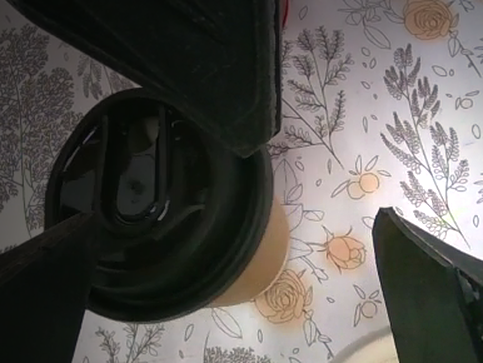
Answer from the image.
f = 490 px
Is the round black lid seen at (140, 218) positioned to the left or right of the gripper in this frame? left
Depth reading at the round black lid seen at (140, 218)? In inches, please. roughly 6.1 inches
